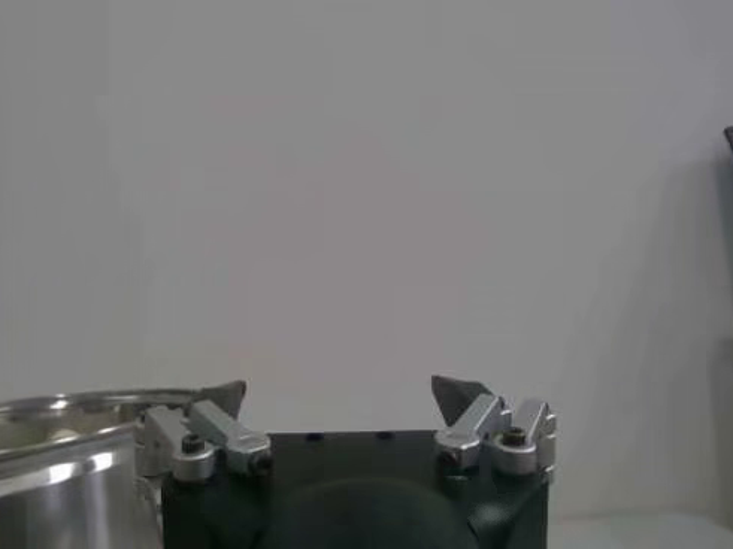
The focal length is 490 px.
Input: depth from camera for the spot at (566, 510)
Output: 62.3cm
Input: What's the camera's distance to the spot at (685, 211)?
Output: 67.0cm
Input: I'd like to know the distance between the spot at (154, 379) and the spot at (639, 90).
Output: 75.1cm
